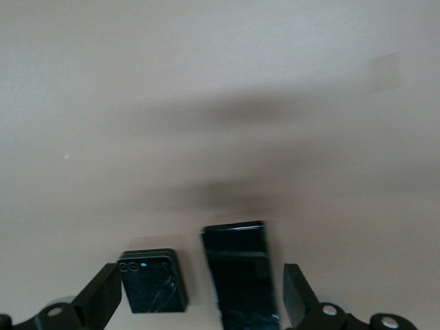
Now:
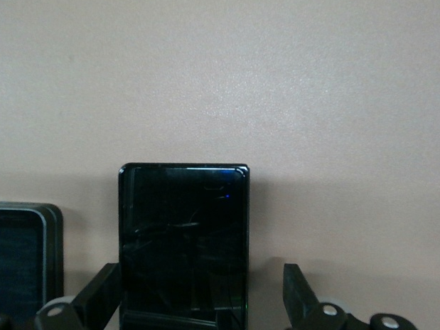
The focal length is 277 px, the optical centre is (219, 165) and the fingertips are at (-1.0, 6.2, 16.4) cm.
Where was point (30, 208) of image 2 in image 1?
[162, 255]
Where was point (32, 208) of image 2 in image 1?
[163, 255]
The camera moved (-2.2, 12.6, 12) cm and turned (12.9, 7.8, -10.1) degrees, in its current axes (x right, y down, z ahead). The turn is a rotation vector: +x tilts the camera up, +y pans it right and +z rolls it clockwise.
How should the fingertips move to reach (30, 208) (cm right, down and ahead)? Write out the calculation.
In image 1: (162, 255)
Lens distortion: small
Corrected for the turn = (162, 255) rotated by (-12.9, -7.8, 10.1) degrees = (89, 319)
Shift in y = 319 - 208 = 111 px
Pixels from centre = 319 - 165 = 154 px
Depth = (focal length · move down - pixels from centre · move ahead) / shift = (277 · 12.6 - 154 · 12) / 111 = (3490.2 - 1848) / 111 = 1642.2 / 111 = 14.8 cm
Right of the camera ≈ -10.3 cm
Down from the camera ≈ 2.3 cm
Offset = (right, down, depth) - fingertips = (-10.3, 2.3, 14.8) - (-1.0, 6.2, 16.4) = (-9.3, -3.9, -1.6) cm
Between the fingers? no
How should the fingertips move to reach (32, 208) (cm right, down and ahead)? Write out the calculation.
In image 1: (163, 255)
Lens distortion: small
Corrected for the turn = (163, 255) rotated by (-12.9, -7.8, 10.1) degrees = (90, 319)
Shift in y = 319 - 208 = 111 px
Pixels from centre = 319 - 165 = 154 px
Depth = (focal length · move down - pixels from centre · move ahead) / shift = (277 · 12.6 - 154 · 12) / 111 = (3490.2 - 1848) / 111 = 1642.2 / 111 = 14.8 cm
Right of the camera ≈ -10.2 cm
Down from the camera ≈ 2.3 cm
Offset = (right, down, depth) - fingertips = (-10.2, 2.3, 14.8) - (-1.0, 6.2, 16.4) = (-9.2, -3.9, -1.6) cm
Between the fingers? no
